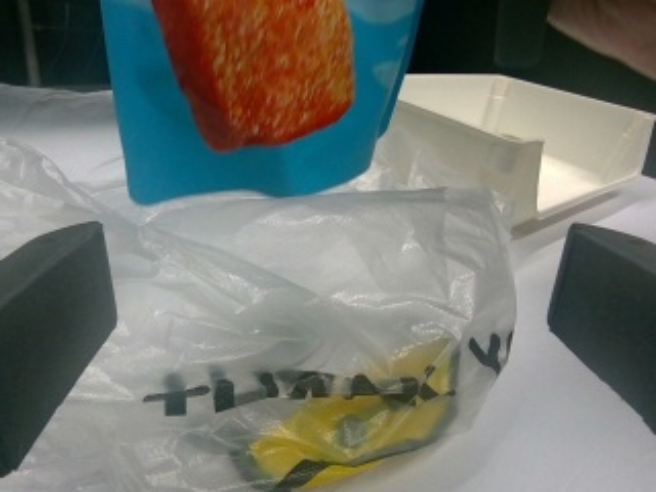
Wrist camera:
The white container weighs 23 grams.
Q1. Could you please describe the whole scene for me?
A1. A blue pouch with a picture of an orange-red piece of food on it is held above a crumpled, translucent plastic bag with dark lettering and a yellow design. The bag lies on a white surface, with an open white container behind it to the right. Two dark gripper fingers are visible at the left and right edges, and part of a hand appears at the top right.

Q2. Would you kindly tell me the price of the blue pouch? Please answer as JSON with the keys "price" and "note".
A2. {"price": null, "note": "The price can't be determined from the photo."}

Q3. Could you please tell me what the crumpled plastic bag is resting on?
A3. A white surface.

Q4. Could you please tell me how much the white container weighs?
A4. The white container weighs 23 grams.

Q5. Quick one: depth of point column 148, row 33? Tell me briefly.
A5. Depth: 0.147 m.

